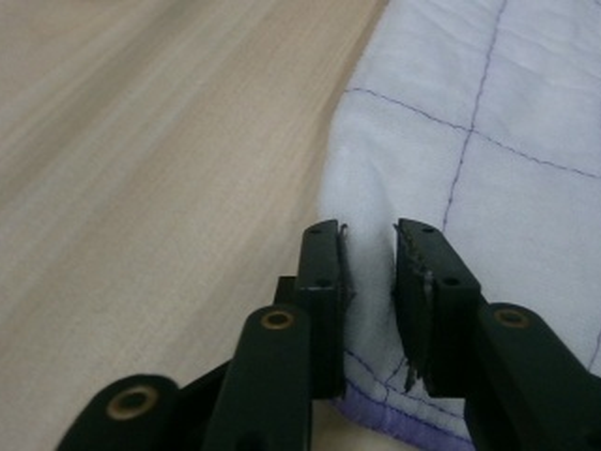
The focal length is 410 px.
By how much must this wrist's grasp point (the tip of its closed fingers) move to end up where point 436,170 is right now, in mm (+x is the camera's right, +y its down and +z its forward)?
(19, -22, 2)

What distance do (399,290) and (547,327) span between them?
1.31 inches

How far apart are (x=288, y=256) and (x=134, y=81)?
75 mm

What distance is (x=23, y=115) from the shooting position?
0.406 ft

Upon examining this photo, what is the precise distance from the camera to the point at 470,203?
0.111 meters

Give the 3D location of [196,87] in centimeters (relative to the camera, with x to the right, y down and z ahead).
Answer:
(-3.3, -4.4, 13.2)

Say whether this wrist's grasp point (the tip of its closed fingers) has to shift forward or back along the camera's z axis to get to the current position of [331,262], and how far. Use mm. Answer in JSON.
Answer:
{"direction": "back", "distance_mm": 33}

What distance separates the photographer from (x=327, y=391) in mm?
75

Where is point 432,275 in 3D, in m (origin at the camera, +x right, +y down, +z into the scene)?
(0.024, 0.009, 0.073)

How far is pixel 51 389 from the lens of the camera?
0.317 feet

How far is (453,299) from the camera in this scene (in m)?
0.070

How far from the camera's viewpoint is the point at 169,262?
110 millimetres

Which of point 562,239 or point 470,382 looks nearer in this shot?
point 470,382

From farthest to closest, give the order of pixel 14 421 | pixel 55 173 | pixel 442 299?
pixel 55 173, pixel 14 421, pixel 442 299

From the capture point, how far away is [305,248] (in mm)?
84

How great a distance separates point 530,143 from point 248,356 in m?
0.115

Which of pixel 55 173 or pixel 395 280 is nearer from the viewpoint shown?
pixel 395 280

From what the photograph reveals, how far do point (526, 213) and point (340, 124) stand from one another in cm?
5.9

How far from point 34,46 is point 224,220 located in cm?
8.5

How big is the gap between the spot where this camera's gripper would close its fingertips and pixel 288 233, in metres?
0.024

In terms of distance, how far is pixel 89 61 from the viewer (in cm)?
13.3

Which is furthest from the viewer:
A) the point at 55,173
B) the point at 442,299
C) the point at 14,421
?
the point at 55,173

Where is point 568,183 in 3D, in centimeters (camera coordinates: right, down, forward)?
(8.3, -1.3, 12.0)

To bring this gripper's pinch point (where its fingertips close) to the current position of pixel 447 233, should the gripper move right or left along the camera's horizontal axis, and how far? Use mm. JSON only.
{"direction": "right", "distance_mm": 19}

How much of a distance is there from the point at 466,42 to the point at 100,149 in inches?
5.01

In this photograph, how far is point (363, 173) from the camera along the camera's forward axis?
105 millimetres
